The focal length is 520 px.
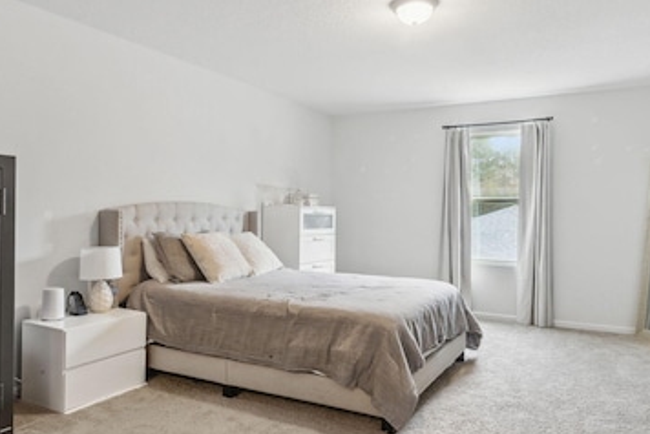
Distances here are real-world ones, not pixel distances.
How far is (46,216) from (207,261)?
1166mm

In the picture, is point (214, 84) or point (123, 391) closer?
point (123, 391)

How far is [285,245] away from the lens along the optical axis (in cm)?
538

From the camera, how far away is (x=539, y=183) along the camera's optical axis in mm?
5594

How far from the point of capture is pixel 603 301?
5377 millimetres

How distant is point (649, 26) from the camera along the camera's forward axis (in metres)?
3.60

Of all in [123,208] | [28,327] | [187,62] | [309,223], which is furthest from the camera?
[309,223]

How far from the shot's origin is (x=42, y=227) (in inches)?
133

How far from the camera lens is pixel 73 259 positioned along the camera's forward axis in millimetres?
3584

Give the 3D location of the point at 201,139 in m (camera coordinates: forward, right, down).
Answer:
(4.73, -1.13, -0.70)

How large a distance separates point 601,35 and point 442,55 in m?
1.13

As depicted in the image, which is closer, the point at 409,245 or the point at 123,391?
the point at 123,391

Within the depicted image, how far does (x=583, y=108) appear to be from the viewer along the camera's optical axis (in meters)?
5.49

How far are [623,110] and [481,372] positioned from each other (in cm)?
321

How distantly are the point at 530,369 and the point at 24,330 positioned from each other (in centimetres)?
356

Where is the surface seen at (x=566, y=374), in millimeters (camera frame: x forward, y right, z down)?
(3891, 1792, 1179)

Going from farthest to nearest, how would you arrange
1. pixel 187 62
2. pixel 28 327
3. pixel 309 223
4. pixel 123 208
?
pixel 309 223, pixel 187 62, pixel 123 208, pixel 28 327

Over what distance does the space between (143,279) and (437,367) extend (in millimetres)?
2258

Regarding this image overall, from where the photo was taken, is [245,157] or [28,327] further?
[245,157]

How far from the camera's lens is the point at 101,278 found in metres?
3.36

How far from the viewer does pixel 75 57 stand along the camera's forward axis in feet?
11.8

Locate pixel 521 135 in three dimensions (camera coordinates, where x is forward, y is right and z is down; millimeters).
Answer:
(5781, 2142, -885)

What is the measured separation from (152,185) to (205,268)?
858 millimetres
